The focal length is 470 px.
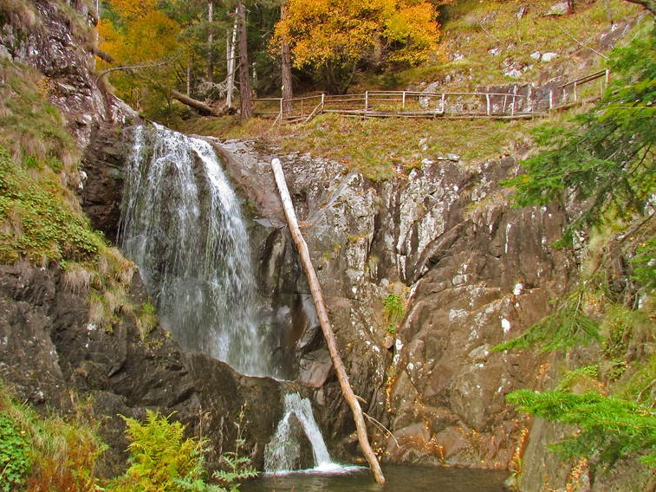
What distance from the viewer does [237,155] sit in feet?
51.1

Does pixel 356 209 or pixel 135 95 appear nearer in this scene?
pixel 356 209

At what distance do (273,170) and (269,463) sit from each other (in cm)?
876

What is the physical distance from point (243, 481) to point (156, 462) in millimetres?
4341

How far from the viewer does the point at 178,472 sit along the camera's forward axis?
177 inches

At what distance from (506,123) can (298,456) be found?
12.7 metres

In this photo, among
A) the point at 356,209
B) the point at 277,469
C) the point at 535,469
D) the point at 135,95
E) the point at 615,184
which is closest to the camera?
the point at 615,184

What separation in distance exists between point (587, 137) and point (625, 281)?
378cm

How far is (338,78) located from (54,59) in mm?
14089

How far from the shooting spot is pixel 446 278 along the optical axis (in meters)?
12.4

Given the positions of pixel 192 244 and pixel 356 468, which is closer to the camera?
pixel 356 468

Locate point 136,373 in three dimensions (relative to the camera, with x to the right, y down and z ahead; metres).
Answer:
(-3.28, 2.19, 7.77)

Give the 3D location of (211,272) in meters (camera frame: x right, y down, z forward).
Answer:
(-3.01, 0.69, 11.91)

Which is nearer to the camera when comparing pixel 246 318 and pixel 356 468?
pixel 356 468

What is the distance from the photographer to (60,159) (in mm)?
9688

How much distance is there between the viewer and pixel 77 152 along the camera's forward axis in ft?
33.8

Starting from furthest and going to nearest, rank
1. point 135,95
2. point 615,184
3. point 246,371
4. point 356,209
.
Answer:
point 135,95 > point 356,209 > point 246,371 > point 615,184

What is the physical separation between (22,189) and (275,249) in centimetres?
633

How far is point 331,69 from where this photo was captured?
2188 centimetres

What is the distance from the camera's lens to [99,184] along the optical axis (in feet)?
35.9

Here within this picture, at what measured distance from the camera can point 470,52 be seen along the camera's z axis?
23.4m

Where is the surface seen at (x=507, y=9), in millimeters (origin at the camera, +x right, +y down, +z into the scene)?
(9615, -12793, 26299)

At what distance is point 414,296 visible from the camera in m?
12.6
